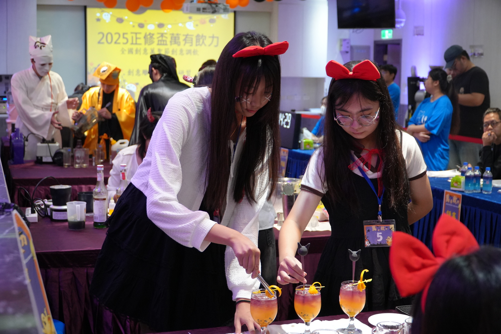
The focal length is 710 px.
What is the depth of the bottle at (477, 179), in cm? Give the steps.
Endpoints: (477, 166), (477, 192)
Real span ≈ 18.1 cm
Span in the image = 192 - 166 = 26 px
Distance = focal length · real span / span in the image = 710 · 18.1 / 26 = 494.3 cm
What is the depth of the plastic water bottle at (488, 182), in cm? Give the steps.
Endpoints: (488, 166), (486, 193)
Real span ≈ 18.1 cm
Span in the image = √((488 - 486)² + (193 - 166)²) = 27 px
Distance = focal length · real span / span in the image = 710 · 18.1 / 27 = 476.0 cm
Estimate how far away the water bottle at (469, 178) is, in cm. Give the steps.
Endpoints: (470, 164), (468, 193)
Real span ≈ 19.1 cm
Span in the image = √((470 - 468)² + (193 - 164)²) = 29 px
Distance = focal length · real span / span in the image = 710 · 19.1 / 29 = 467.6 cm
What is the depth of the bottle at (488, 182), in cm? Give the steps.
Endpoints: (488, 166), (487, 194)
Real span ≈ 18.2 cm
Span in the image = √((488 - 487)² + (194 - 166)²) = 28 px
Distance = focal length · real span / span in the image = 710 · 18.2 / 28 = 461.5 cm
